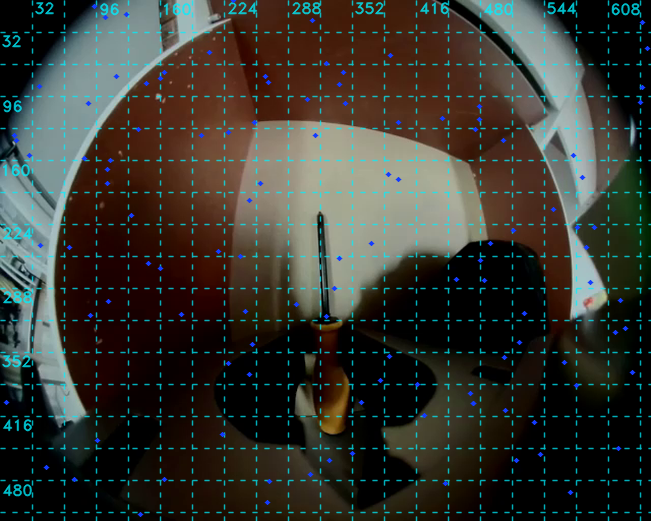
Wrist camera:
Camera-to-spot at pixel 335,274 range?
4.1 in
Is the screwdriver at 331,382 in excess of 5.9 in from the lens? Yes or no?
no
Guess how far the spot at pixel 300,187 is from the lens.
4.3 in
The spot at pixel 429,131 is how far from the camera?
4.6 in
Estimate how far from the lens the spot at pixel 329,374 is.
3.6 in
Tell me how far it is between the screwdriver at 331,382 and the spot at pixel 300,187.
5.6 in
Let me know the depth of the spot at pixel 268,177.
4.2 in
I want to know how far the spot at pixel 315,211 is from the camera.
4.3 in
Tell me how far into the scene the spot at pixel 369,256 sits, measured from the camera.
4.3 in
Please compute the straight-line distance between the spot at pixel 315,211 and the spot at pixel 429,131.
6.1 in
